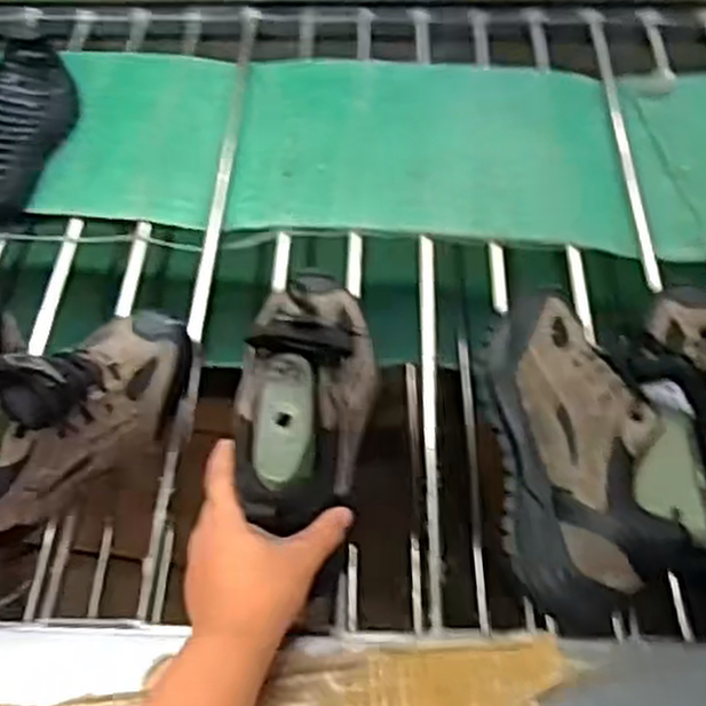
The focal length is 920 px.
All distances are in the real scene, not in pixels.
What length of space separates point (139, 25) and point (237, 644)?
0.926 m

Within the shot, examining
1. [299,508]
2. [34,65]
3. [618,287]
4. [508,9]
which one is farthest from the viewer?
[508,9]

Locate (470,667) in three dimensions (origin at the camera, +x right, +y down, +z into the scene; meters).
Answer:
(0.077, 0.205, 0.599)

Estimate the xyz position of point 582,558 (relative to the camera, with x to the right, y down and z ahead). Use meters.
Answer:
(0.158, 0.142, 0.637)

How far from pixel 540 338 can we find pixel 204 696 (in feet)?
1.293

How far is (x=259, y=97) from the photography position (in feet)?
3.574

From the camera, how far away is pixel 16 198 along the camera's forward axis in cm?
94.5

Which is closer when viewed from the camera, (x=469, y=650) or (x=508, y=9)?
(x=469, y=650)

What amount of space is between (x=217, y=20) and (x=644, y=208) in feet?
1.994

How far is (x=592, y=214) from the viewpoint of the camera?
0.954m

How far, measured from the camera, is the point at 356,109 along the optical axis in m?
1.063

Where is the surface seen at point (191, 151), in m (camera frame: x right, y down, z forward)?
(-0.181, -0.225, 1.024)

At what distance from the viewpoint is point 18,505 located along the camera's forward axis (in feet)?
2.159

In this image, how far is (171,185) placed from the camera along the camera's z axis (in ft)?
3.200

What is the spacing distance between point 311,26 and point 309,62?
72 mm

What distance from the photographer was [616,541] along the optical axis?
0.631m

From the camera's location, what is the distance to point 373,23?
1.182 metres

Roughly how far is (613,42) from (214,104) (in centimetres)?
50.7

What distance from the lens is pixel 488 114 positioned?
1.055 m

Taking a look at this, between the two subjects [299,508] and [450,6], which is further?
[450,6]

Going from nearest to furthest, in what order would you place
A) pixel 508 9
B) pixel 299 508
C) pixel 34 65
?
1. pixel 299 508
2. pixel 34 65
3. pixel 508 9

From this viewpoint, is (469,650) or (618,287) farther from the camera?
(618,287)

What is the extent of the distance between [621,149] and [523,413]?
0.437m
